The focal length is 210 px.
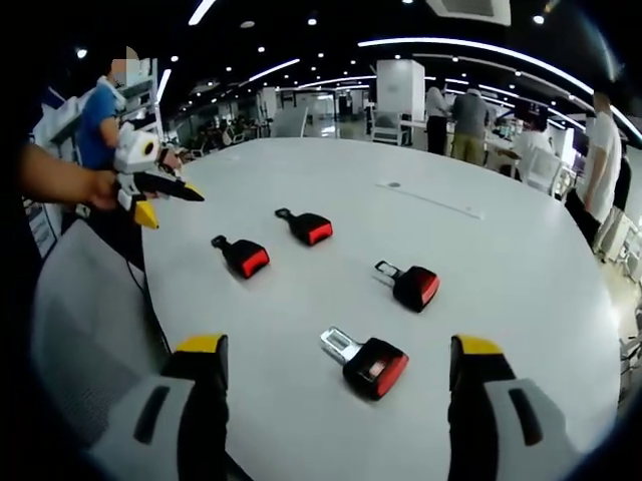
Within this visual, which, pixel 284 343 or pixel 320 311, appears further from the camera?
pixel 320 311

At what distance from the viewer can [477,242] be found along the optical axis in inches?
13.12

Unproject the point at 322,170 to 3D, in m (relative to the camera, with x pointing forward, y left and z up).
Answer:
(0.687, 0.023, 0.253)

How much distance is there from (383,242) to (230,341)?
275 mm

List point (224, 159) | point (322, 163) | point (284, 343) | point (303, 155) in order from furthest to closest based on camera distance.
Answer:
1. point (224, 159)
2. point (303, 155)
3. point (322, 163)
4. point (284, 343)

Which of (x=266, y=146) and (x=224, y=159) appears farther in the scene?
(x=266, y=146)

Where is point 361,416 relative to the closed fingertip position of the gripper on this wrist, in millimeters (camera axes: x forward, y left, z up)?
(18, -25, -93)

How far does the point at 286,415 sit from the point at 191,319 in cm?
18.3

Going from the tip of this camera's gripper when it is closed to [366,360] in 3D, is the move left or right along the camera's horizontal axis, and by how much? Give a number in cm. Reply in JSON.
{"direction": "right", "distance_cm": 2.9}

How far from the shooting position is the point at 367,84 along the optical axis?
15.772ft

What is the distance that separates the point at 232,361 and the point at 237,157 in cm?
116.3

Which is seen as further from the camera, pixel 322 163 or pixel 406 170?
pixel 322 163

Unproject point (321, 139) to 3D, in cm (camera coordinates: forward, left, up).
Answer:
(128.3, 5.1, 70.2)

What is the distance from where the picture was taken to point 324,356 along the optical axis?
0.20 meters

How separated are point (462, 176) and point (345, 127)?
17.661 feet

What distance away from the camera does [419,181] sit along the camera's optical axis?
0.58 meters

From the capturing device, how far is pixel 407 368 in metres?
0.18

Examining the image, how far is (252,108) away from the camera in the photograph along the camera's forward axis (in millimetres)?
5317

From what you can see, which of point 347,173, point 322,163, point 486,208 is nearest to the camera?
point 486,208

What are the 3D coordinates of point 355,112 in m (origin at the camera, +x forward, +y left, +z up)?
(5.188, -0.757, 3.809)

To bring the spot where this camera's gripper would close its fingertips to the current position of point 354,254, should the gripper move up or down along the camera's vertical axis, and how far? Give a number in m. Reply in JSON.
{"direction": "up", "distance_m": 0.049}

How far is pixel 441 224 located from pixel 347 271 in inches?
9.14

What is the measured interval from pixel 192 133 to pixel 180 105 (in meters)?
1.21

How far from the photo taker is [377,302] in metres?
0.25

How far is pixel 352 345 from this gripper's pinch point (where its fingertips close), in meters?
0.09

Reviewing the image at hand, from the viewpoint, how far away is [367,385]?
151 millimetres

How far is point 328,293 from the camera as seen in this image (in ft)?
0.88
